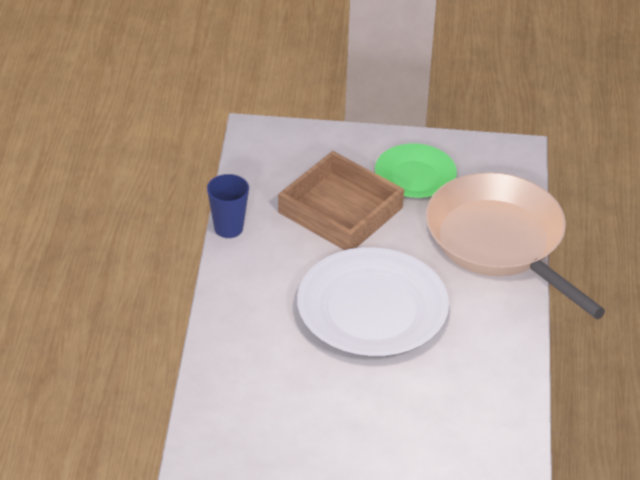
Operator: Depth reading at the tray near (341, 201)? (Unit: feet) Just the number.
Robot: 10.2
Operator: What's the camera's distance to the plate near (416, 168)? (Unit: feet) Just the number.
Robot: 10.4
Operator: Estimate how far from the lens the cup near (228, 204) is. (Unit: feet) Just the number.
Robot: 9.7
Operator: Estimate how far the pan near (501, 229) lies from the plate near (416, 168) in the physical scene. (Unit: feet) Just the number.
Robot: 0.7
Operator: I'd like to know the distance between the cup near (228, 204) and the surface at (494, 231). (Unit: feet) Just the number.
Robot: 1.5
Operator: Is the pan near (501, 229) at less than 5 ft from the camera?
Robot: No.
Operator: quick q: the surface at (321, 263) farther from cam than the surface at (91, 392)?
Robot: No.
